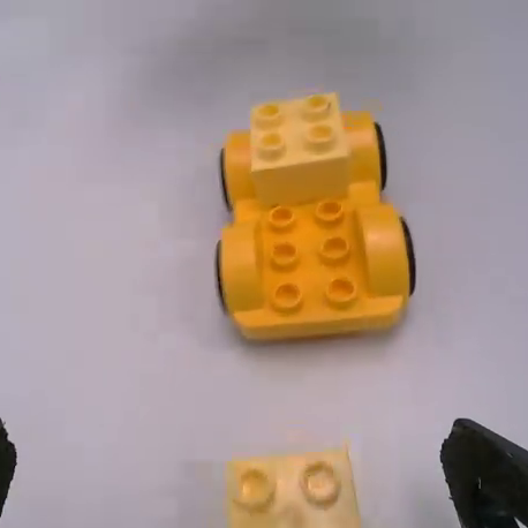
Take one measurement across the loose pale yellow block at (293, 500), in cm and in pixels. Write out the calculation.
True size ≈ 3.1 cm
Edge pixels: (228, 502), (357, 500)
Size in the image = √((357 - 228)² + (502 - 500)²) = 129 px
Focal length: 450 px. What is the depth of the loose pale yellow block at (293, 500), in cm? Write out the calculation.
Distance from the camera = focal length × true size / size in the image = 450 × 3.1 / 129 = 10.8 cm
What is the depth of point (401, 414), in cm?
13.2
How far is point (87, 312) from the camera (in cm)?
18.0
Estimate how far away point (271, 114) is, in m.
0.162
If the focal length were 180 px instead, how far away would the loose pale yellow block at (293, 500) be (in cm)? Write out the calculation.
Distance from the camera = focal length × true size / size in the image = 180 × 3.1 / 129 = 4.3 cm
